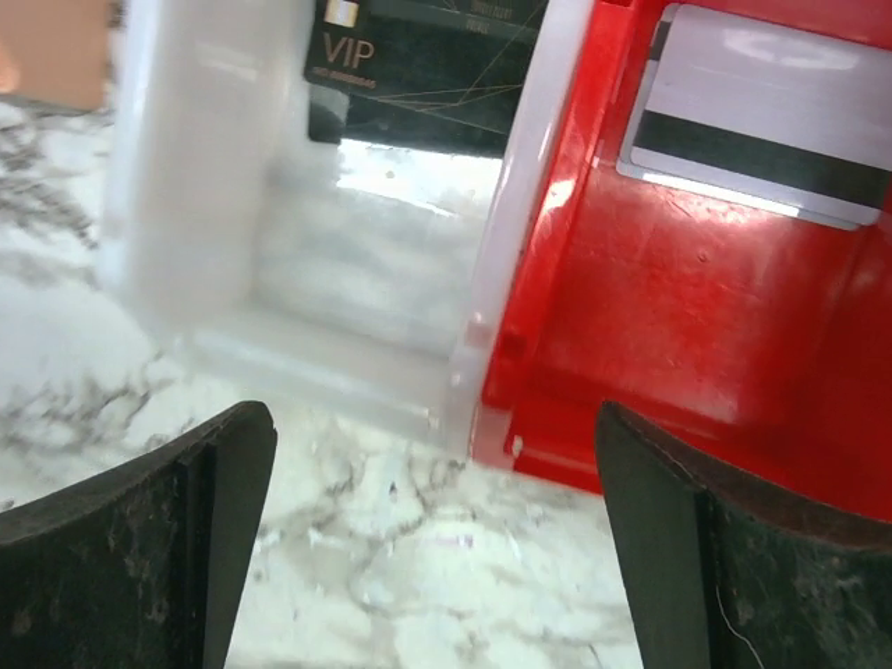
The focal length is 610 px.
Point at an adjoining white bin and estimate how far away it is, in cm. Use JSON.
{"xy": [311, 258], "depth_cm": 24.9}
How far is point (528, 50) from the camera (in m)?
0.21
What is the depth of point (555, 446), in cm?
19.9
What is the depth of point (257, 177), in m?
0.24
